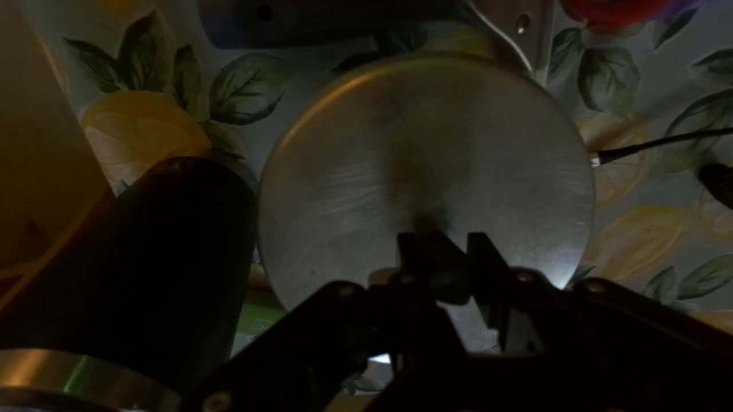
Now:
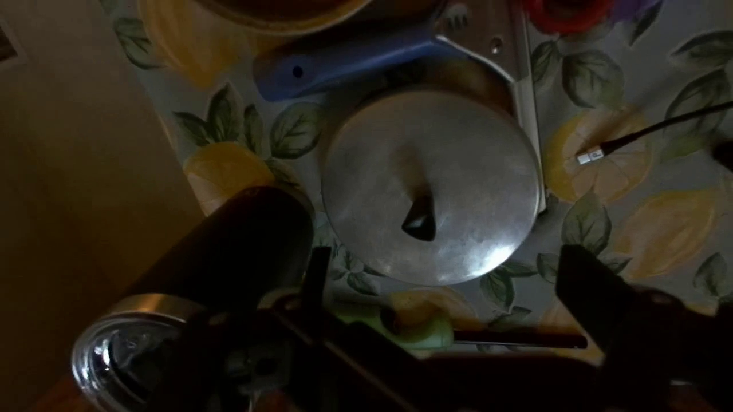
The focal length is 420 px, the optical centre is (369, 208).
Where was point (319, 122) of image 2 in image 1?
[280, 83]
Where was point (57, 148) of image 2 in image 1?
out of view
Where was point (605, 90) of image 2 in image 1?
[618, 93]
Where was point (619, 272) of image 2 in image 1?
[582, 277]
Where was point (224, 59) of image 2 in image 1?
out of view
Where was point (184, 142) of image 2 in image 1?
[82, 84]
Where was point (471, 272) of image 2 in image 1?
hidden
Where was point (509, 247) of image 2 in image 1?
hidden
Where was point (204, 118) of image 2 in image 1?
[113, 54]
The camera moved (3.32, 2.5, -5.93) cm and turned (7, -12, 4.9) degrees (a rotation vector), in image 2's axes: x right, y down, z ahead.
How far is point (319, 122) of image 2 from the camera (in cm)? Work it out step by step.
Same point in image 1: (280, 83)
Lens distortion: small
With the camera's turn undone = (280, 83) rotated by (-7, 12, -4.9) degrees = (363, 143)
Parallax in x = 363 - 319 = 44 px
Pixels from centre = 363 - 369 = -6 px
Depth = (focal length * move right - pixels from centre * move ahead) / parallax = (420 * 3.32 - (-6) * (-5.93)) / 44 = (1394.4 - 35.58) / 44 = 1358.82 / 44 = 30.9 cm
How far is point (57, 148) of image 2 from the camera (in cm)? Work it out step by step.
Same point in image 1: out of view, so can't triangulate
Depth ≈ 119.1 cm
